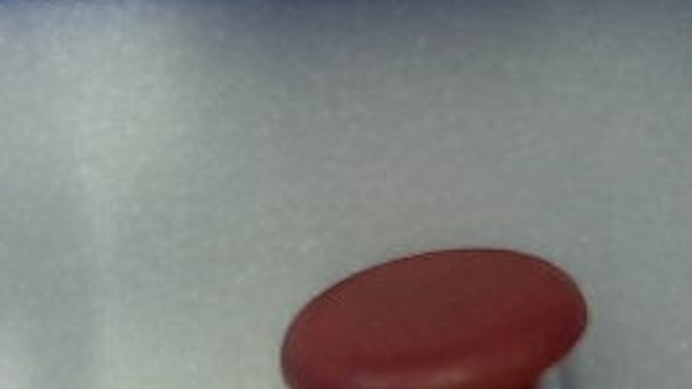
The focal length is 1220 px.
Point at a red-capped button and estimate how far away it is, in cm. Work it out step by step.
Location: (422, 343)
Opposite edges: (282, 362), (584, 324)
Apparent size = sqrt((584 - 282)^2 + (362 - 324)^2) = 304 px
Actual size ≈ 3.7 cm
Depth = focal length * actual size / apparent size = 1220 * 3.7 / 304 = 14.8 cm
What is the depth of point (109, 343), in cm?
17.2
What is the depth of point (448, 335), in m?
0.142
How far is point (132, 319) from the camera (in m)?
0.172
